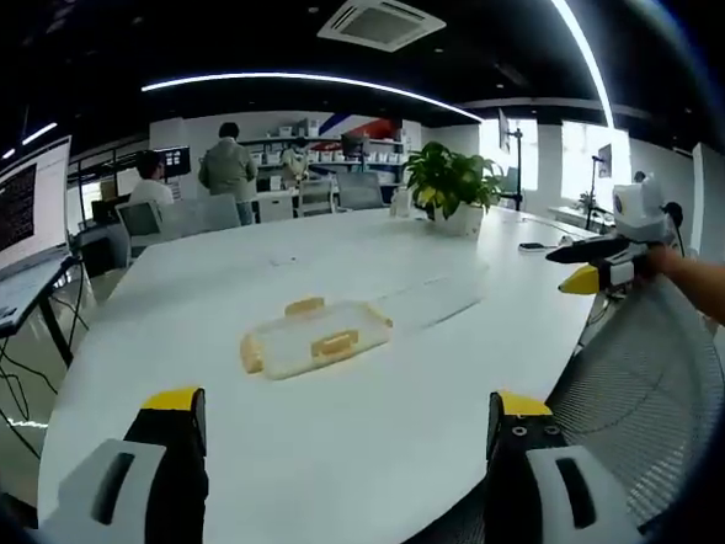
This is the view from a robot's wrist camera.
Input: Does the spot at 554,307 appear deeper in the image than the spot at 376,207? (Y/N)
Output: N.
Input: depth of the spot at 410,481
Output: 15.4 cm.
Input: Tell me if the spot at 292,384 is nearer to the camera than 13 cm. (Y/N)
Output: N.
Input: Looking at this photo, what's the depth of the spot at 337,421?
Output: 21.7 cm.
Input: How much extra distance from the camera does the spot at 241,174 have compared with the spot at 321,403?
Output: 199.7 cm.
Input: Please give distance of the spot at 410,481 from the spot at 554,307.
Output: 42.9 cm.
